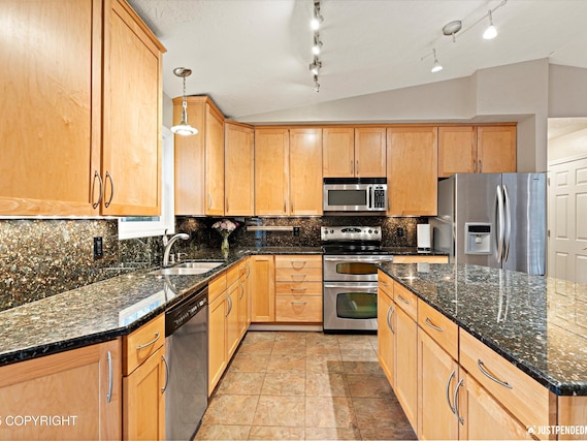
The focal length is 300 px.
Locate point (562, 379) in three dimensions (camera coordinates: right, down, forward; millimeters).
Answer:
(584, 344, 653)

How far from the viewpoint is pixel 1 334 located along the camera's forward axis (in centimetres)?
95

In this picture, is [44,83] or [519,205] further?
[519,205]

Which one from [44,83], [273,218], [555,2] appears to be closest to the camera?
[44,83]

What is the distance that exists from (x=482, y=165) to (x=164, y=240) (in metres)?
3.51

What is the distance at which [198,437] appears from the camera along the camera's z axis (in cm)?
175

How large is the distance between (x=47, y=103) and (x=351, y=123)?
3.05 metres

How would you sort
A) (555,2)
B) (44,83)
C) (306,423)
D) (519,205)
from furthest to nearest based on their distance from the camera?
(519,205)
(555,2)
(306,423)
(44,83)

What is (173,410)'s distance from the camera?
1425 mm

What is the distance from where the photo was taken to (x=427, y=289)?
4.84 ft

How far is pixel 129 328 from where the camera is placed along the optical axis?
1019mm

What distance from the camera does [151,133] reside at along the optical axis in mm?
1754

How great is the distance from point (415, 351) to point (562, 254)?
3.90 metres

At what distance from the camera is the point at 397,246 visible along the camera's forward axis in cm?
387

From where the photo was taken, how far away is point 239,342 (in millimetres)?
2917

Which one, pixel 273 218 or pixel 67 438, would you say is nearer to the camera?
pixel 67 438

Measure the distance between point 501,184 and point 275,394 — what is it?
9.64 ft

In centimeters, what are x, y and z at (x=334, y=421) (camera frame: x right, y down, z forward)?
(26, 126, 188)

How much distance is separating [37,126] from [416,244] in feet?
12.5

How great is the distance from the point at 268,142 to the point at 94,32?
244 centimetres

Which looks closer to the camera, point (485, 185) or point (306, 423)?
point (306, 423)

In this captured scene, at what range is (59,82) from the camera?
110 centimetres

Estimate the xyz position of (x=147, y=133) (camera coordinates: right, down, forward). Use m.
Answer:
(-0.83, -0.49, 1.71)
